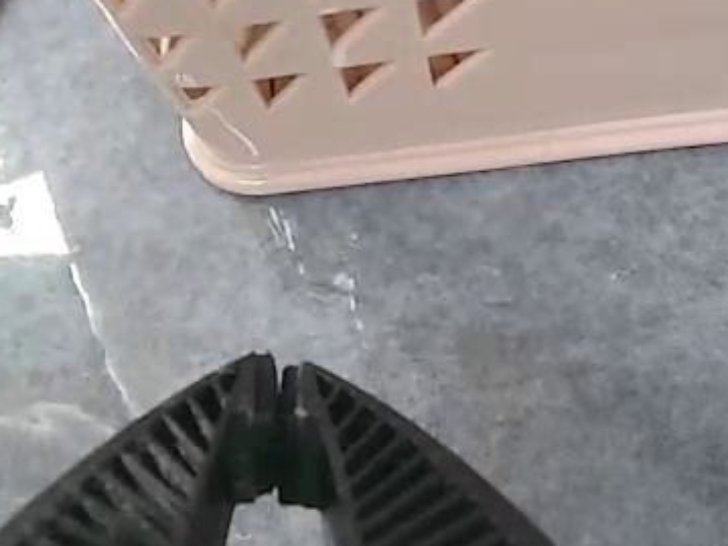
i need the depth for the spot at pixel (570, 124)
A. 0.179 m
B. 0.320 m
A. 0.179 m
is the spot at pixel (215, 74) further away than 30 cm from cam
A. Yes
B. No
B. No
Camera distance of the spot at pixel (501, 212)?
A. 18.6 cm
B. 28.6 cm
A. 18.6 cm
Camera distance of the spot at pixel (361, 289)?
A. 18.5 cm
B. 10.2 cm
A. 18.5 cm
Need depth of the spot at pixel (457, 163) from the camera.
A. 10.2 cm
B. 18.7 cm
B. 18.7 cm
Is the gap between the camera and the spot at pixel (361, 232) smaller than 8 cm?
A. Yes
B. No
B. No
